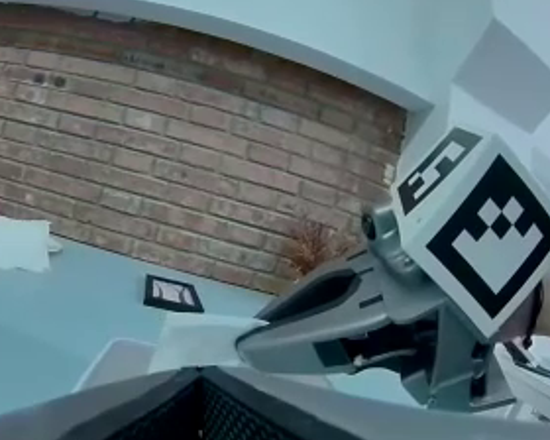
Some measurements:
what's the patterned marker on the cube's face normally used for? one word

Tracking

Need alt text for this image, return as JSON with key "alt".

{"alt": "Tilted wrist-camera view of a gripper with a cube of black and white markers, in front of a brick wall"}

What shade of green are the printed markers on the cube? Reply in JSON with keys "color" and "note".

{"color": "black and white", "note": "the markers on the cube aren't green"}

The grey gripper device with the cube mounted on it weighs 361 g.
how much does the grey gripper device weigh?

The grey gripper device weighs 361 g.

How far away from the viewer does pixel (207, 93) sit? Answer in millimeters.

792 mm

